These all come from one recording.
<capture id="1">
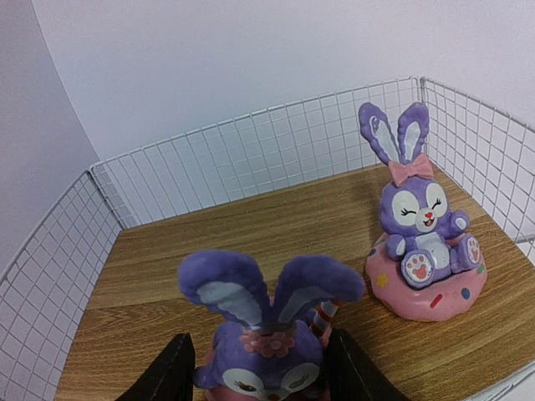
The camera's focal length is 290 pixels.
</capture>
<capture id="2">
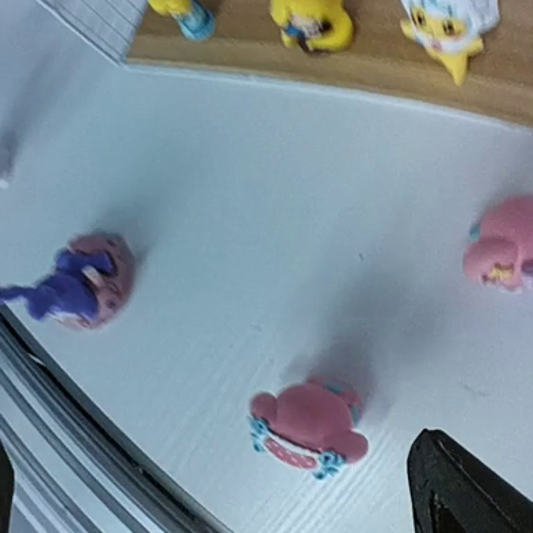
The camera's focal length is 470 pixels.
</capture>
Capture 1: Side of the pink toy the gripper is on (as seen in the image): left
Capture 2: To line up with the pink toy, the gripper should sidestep right.
